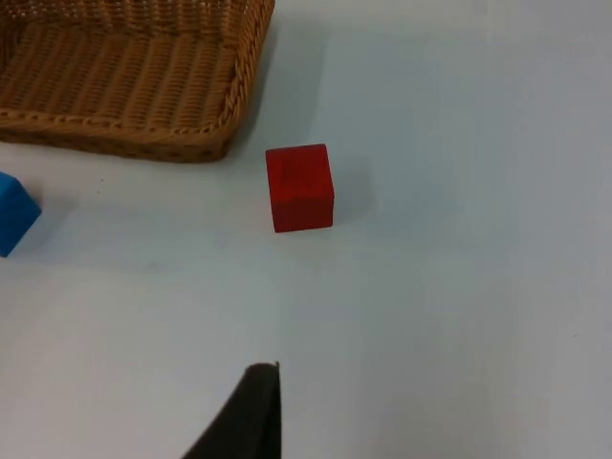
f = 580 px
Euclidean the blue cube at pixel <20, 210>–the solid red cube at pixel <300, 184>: 22.4 centimeters
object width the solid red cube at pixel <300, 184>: 4.8 centimeters
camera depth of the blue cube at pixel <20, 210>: 46.6 centimeters
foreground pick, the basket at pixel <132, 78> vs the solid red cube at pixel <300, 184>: the solid red cube
